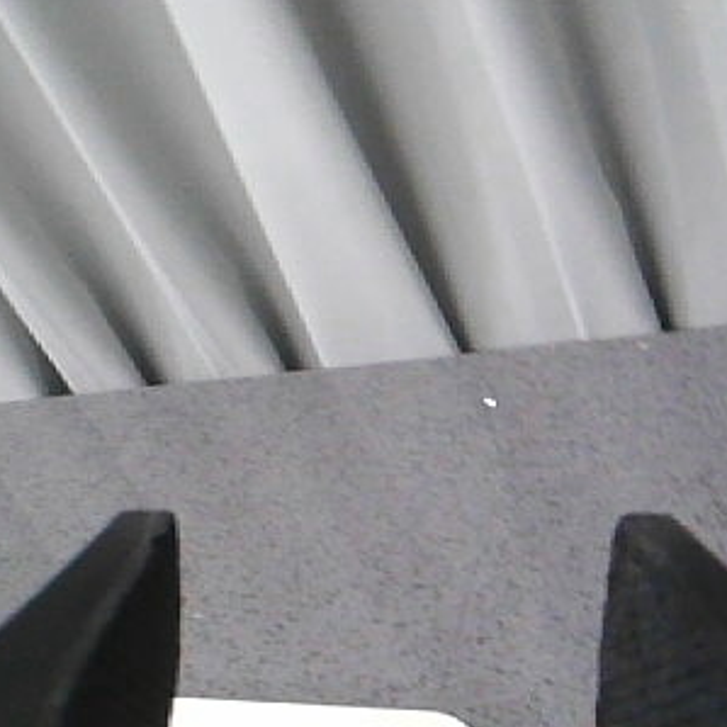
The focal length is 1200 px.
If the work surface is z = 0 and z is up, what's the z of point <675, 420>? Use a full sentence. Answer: Relative to the work surface, the height of point <675, 420> is 0.0 cm.
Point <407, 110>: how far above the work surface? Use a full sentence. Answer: Measured up from the work surface, point <407, 110> is at 17.4 cm.
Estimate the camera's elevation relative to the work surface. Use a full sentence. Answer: The lens's height over the work surface is 41.1 cm.
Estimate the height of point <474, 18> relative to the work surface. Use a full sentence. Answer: Point <474, 18> is 21.9 cm above the work surface.
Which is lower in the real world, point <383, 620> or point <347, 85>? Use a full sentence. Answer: The one that's lower is point <383, 620>.
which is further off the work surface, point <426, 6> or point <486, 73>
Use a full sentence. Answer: Of point <426, 6> and point <486, 73>, point <426, 6> is higher.
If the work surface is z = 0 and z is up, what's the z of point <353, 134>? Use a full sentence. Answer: Point <353, 134> is 16.8 cm above the work surface.
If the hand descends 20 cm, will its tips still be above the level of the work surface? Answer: Yes
